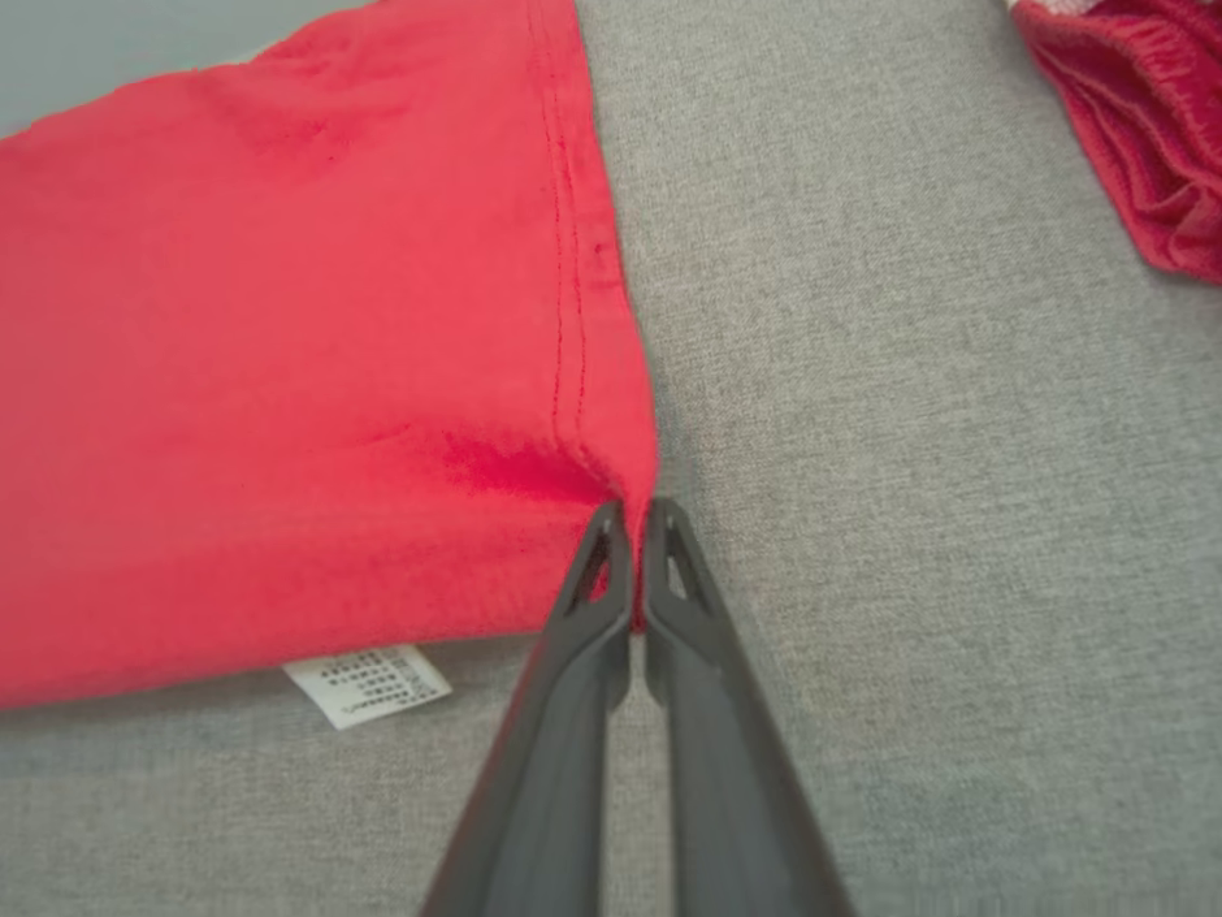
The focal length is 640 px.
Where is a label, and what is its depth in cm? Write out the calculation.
Position in the image: (367, 683)
Edges: (362, 652), (374, 720)
Span in pixels = √((374 − 362)² + (720 − 652)²) = 69 px
True span ≈ 1.6 cm
Distance from the camera = focal length × true span ÷ span in pixels = 640 × 1.6 ÷ 69 = 14.8 cm
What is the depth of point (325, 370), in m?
0.190
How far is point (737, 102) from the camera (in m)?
0.203
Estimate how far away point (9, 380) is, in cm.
22.0
